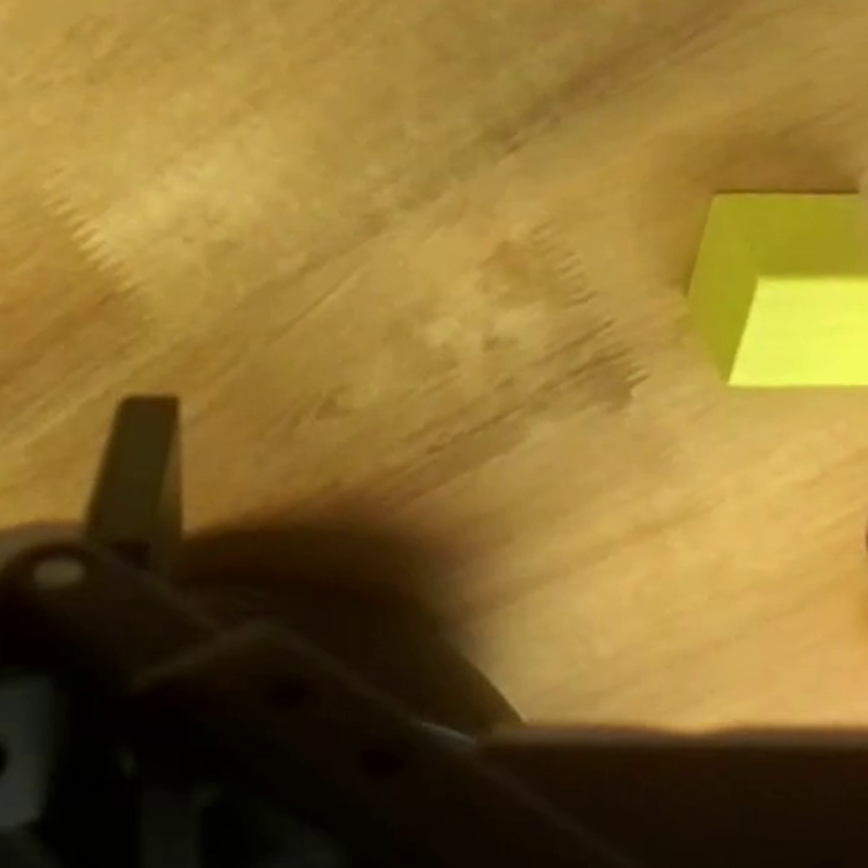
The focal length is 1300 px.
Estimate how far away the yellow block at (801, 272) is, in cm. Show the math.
True size ≈ 4.2 cm
Edges: (801, 196), (801, 386)
Apparent size = 386 − 196 = 190 px
Depth = focal length × true size / apparent size = 1300 × 4.2 / 190 = 28.7 cm
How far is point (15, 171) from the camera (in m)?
0.27
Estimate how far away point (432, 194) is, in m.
0.28
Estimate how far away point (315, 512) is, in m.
0.33
